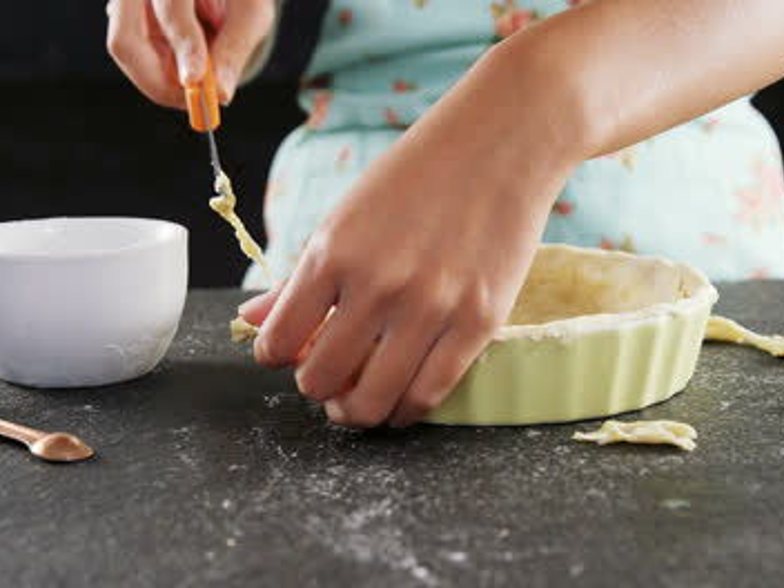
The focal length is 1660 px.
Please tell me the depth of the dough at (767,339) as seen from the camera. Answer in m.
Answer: 0.964
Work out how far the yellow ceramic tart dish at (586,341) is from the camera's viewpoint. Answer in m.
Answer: 0.823
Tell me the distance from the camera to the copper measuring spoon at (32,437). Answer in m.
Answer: 0.821
